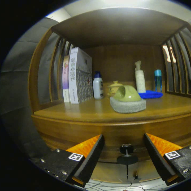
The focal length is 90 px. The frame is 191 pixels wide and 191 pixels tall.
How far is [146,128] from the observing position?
116 millimetres

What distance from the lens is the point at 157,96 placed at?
264 mm

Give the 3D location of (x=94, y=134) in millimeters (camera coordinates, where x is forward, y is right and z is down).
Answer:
(145, -6, 81)

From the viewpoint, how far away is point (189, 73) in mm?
165

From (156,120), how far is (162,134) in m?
0.038

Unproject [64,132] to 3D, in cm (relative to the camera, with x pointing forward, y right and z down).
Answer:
(16.8, -7.5, 8.9)

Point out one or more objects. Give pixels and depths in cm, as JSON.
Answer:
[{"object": "yellow lidded pot", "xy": [115, 86], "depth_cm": 35.5}, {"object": "blue cloth", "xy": [151, 94], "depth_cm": 27.9}, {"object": "blue bottle", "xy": [158, 79], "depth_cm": 31.5}, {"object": "white pump bottle", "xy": [140, 79], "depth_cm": 35.2}]

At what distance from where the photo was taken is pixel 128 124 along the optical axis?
0.412 feet

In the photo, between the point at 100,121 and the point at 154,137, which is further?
the point at 100,121

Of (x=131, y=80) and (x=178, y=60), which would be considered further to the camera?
(x=131, y=80)

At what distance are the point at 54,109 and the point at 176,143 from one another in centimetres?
34.7

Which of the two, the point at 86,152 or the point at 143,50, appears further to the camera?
the point at 143,50

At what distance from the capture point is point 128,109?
0.531 ft

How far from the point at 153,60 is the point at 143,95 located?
0.989 ft

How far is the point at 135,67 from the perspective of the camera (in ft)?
1.406

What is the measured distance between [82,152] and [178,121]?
0.560ft

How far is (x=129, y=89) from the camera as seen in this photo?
192 mm

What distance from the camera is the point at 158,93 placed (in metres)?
0.268
